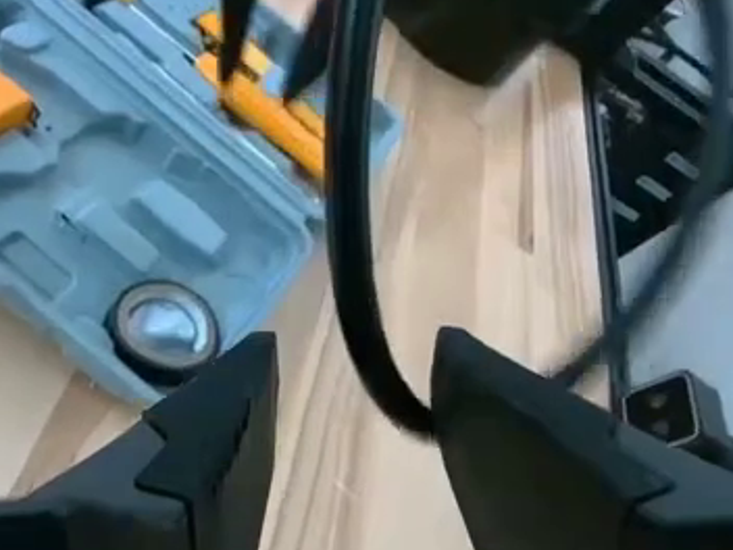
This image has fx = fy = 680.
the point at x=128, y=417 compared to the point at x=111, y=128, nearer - the point at x=128, y=417
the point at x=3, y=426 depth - 23.1 cm
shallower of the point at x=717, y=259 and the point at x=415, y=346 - the point at x=415, y=346
